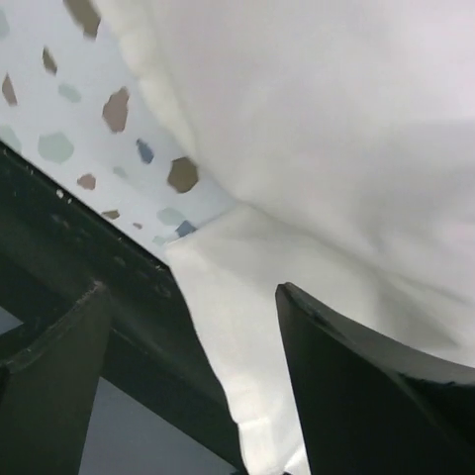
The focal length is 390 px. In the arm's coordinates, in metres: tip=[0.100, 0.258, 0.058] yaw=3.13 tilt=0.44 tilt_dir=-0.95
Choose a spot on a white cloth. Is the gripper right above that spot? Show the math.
White cloth: at (347, 118)
Spot straight below the gripper: (220, 231)
Offset right in the image ~ 0.048 m
Offset up in the image ~ 0.058 m
Image right, in the arm's axes = (cos(yaw), sin(yaw)) = (cos(3.13), sin(3.13)) = (-1.000, 0.012)
Image up, in the arm's axes = (-sin(yaw), cos(yaw)) = (-0.012, -1.000)
Move = offset right * image right + offset up * image up = 0.048 * (-1.000, 0.012) + 0.058 * (-0.012, -1.000) = (-0.049, -0.057) m
New position = tip + move = (0.100, 0.258) + (-0.049, -0.057) = (0.051, 0.201) m
Distance to move = sqrt((-0.049)**2 + (-0.057)**2) = 0.075 m
Lined up (within 0.02 m)? 0.075 >= 0.02, so no
